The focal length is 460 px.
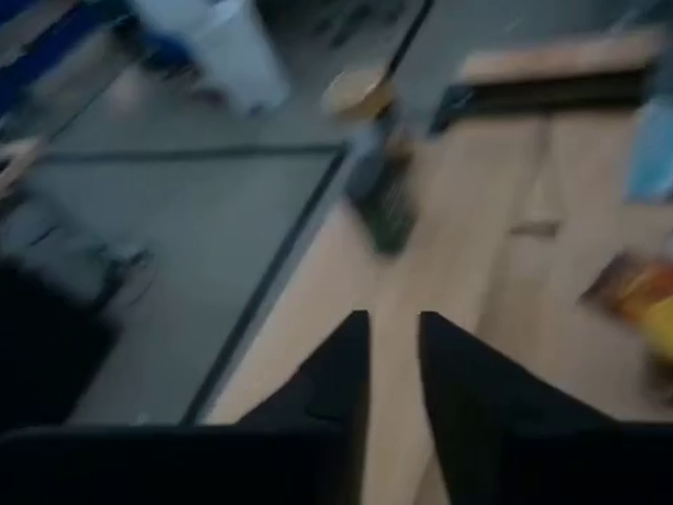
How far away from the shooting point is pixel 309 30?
3.353m

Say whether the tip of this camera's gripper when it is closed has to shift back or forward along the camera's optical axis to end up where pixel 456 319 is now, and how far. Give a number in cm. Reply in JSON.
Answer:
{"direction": "forward", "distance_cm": 24.4}

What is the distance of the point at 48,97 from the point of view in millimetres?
4371

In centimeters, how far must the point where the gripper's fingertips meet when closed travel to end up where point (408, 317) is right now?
26.9

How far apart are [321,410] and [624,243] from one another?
0.529m

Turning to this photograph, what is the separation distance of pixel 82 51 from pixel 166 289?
11.951 ft

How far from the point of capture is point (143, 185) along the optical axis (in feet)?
9.523

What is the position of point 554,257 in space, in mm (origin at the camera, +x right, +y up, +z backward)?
(251, -6, -509)

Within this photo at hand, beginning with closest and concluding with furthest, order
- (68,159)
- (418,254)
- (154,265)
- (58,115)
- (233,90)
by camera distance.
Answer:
(418,254) < (154,265) < (233,90) < (68,159) < (58,115)

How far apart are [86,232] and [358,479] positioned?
2.806 m

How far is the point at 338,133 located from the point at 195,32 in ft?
3.130

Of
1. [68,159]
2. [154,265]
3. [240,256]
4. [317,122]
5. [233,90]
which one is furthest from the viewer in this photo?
[68,159]

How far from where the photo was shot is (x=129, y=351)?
1.956m

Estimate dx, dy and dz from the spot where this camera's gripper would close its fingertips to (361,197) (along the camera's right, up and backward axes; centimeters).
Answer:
(0.5, 6.5, -25.7)

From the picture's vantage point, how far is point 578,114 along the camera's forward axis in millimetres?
629

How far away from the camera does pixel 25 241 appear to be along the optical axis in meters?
2.818

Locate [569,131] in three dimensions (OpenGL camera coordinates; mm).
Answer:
(325, 169, -616)

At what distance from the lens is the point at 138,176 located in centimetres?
302.0

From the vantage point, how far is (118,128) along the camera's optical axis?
3747 millimetres

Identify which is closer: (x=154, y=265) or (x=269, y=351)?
(x=269, y=351)

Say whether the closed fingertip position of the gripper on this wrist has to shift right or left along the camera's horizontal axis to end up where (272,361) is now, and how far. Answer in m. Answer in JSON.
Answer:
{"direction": "left", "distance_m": 0.072}

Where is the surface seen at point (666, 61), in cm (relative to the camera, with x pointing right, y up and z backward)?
(44.3, 25.7, -58.5)

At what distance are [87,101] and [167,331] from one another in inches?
139.00

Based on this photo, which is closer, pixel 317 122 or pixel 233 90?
pixel 317 122

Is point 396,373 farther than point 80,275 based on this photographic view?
No

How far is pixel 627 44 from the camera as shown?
667mm

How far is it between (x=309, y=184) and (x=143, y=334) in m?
0.992
